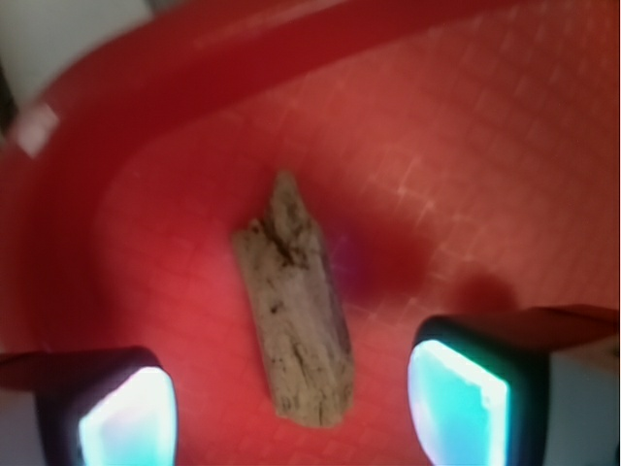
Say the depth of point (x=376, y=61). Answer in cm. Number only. 7.1
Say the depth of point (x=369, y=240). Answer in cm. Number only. 8.0
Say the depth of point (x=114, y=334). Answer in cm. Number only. 8.2
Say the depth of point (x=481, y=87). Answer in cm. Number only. 7.3
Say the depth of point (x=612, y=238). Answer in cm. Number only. 8.4
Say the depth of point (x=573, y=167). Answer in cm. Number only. 7.9
